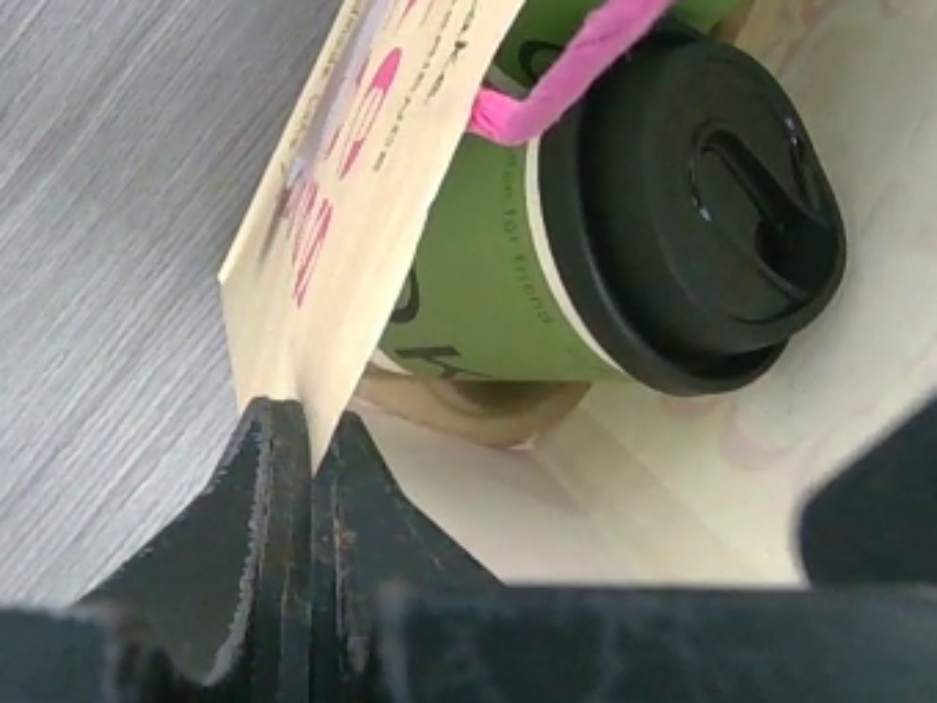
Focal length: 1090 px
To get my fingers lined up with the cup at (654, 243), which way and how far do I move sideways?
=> 7.2 cm right
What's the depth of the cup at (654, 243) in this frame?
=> around 22.8 cm
